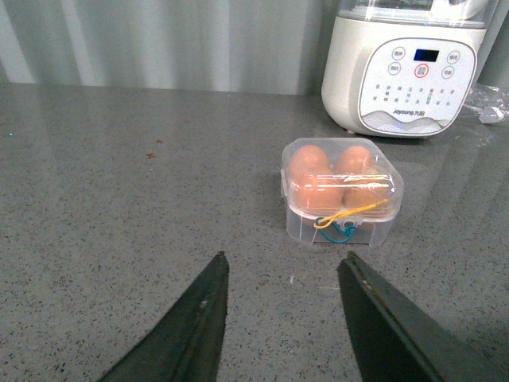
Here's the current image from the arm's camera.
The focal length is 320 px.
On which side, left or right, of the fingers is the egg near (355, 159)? I'd say right.
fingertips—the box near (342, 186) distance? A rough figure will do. Close to 0.18 m.
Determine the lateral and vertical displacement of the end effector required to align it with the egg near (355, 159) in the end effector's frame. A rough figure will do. To center the egg near (355, 159) on the tool axis, the gripper moves 0.09 m to the right and 0.05 m down.
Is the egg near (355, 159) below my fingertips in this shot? No.
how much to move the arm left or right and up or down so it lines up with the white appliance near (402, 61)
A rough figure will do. Move 0.19 m to the right and 0.01 m up to align with the white appliance near (402, 61).
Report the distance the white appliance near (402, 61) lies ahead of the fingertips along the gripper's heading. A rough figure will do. Approximately 0.37 m.
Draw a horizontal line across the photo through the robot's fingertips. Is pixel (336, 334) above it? No.
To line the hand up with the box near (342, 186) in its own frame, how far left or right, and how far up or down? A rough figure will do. Aligning the claw with the box near (342, 186) in the gripper's frame takes 0.06 m to the right and 0.06 m down.
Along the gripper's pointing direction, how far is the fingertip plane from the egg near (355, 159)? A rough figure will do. Something like 0.20 m.
